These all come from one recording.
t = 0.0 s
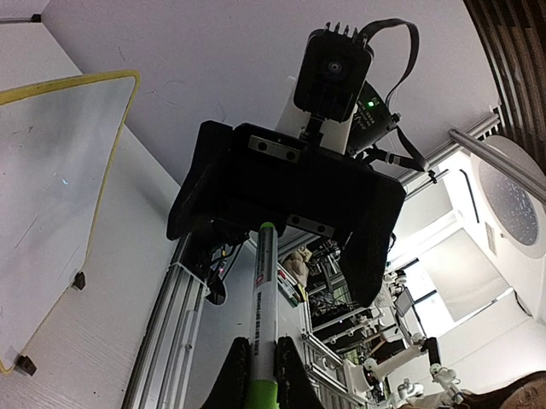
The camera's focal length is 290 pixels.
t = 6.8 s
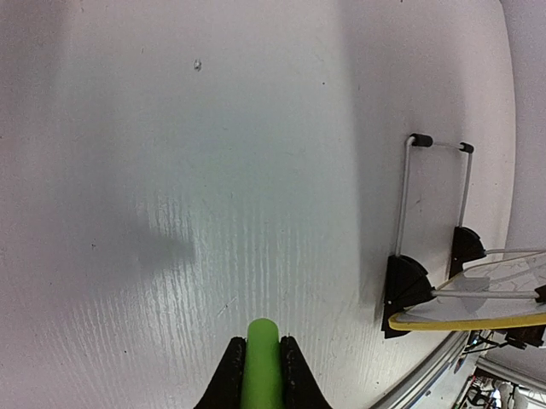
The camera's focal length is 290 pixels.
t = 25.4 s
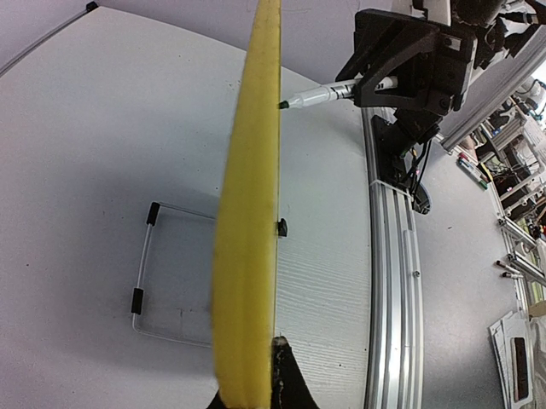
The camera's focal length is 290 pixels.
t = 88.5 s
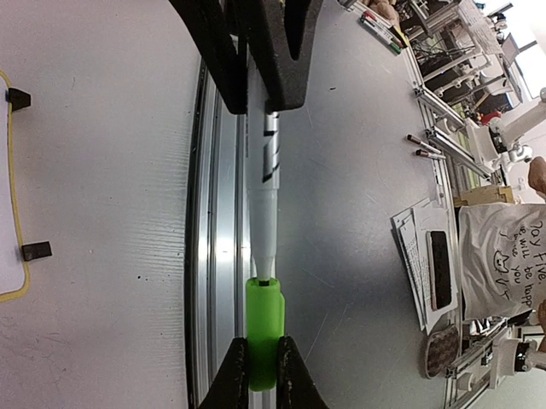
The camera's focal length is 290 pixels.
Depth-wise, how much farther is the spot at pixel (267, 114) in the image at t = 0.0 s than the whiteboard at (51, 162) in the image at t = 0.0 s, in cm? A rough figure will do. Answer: 55
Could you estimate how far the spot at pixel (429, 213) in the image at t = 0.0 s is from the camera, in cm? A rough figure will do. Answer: 451
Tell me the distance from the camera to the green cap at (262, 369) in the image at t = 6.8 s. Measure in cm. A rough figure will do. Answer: 7
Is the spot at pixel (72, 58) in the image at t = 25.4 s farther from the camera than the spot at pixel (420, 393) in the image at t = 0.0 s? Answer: Nope.
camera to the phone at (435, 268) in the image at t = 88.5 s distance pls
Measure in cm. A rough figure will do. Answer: 47
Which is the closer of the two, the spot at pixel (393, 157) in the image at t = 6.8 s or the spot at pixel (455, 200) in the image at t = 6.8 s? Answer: spot at pixel (393, 157) in the image at t = 6.8 s
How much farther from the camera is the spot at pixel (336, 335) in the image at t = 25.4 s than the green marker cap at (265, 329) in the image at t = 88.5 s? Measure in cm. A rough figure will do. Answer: 25
